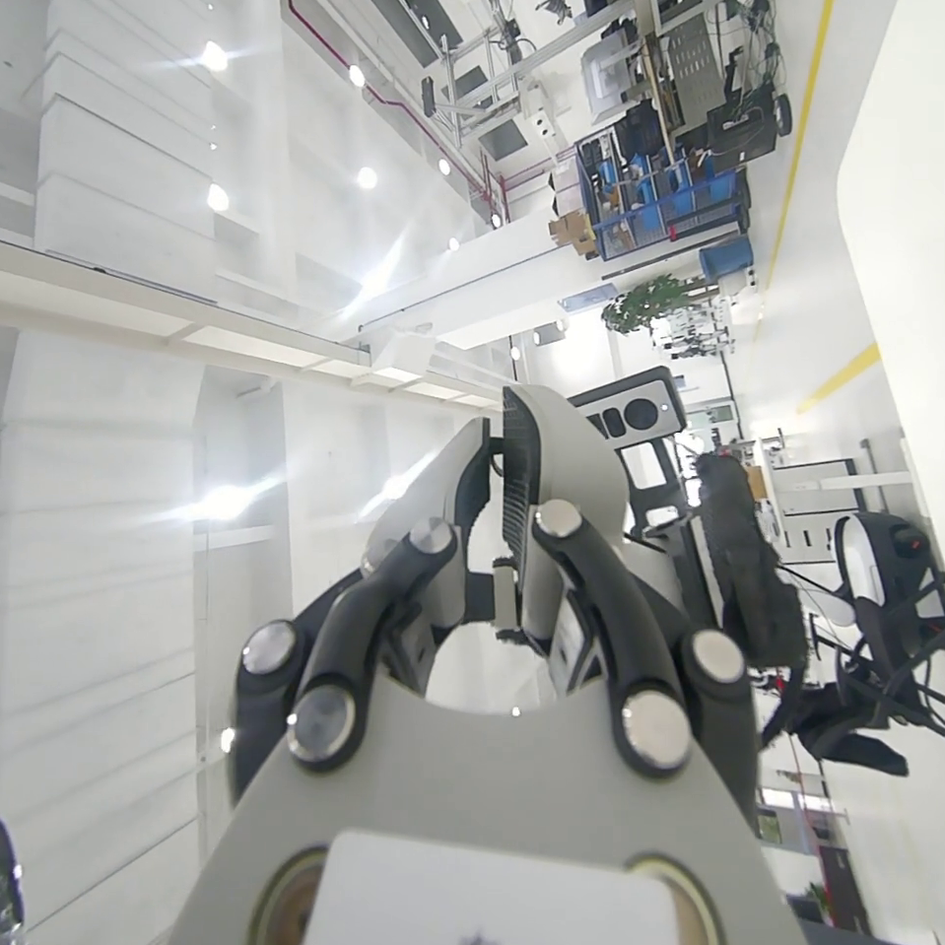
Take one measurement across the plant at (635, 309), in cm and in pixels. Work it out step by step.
Physical size ≈ 109.3 cm
Edge pixels: (607, 326), (684, 282)
Size in pixels = sqrt((684 - 607)^2 + (326 - 282)^2) = 89 px
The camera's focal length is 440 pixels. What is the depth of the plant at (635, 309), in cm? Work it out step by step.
Distance from the camera = focal length * physical size / size in pixels = 440 * 109.3 / 89 = 540.4 cm
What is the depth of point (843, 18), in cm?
187.3
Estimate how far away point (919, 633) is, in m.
1.964
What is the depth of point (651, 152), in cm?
416.5
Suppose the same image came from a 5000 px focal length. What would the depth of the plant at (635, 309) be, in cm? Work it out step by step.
Distance from the camera = focal length * physical size / size in pixels = 5000 * 109.3 / 89 = 6140.4 cm
